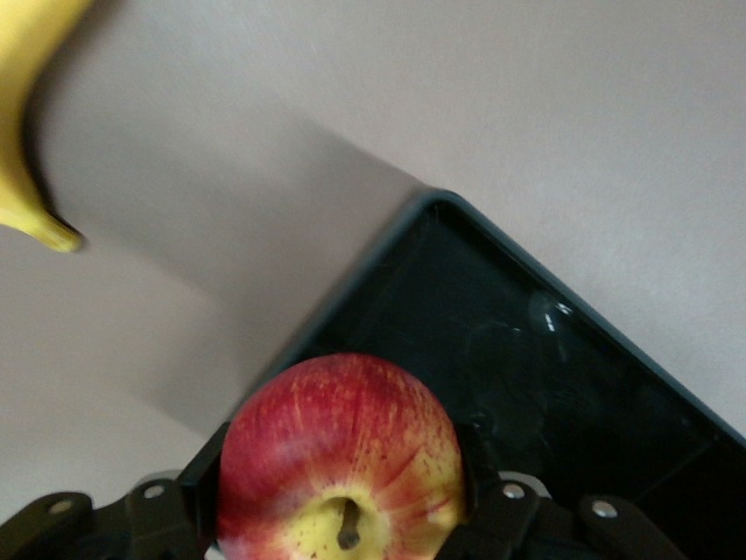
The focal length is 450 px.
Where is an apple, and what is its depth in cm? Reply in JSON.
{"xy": [340, 460], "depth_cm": 11.2}
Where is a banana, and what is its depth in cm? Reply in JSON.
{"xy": [35, 26], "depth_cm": 24.7}
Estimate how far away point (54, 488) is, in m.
0.373
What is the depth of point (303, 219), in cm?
30.5
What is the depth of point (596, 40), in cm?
27.1
